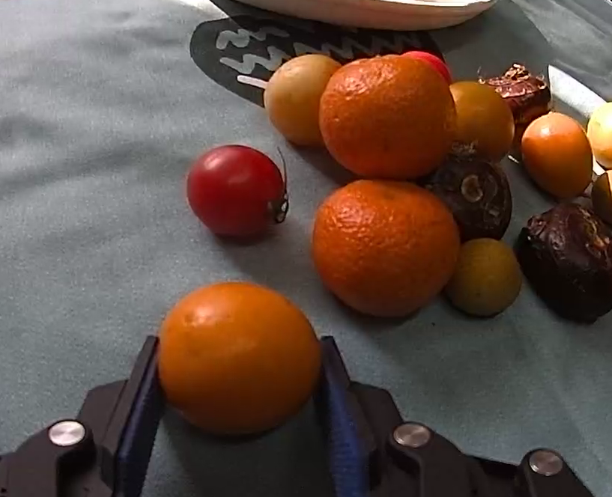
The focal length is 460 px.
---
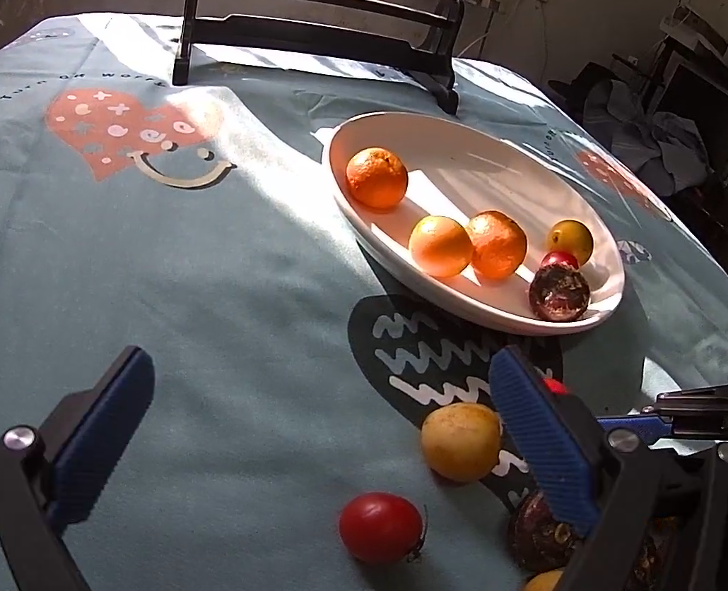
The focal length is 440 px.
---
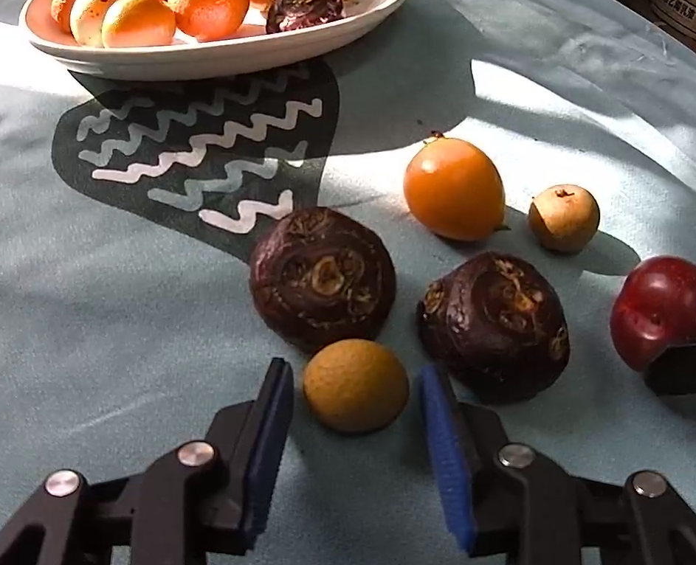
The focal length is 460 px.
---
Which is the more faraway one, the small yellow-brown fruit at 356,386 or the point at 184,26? point at 184,26
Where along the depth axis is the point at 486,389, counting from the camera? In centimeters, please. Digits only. 12.5
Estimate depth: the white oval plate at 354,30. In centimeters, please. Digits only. 19.8
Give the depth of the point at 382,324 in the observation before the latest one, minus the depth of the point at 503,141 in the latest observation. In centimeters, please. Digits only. 4.6
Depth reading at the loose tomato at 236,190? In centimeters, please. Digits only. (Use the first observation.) 14.2
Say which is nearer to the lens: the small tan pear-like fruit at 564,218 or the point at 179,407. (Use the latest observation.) point at 179,407
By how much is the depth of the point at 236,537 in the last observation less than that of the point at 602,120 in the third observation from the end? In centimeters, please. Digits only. 14.1
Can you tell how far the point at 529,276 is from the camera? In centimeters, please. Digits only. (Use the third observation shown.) 13.3
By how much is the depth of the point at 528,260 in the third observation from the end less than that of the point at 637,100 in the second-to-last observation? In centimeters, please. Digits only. 100.7
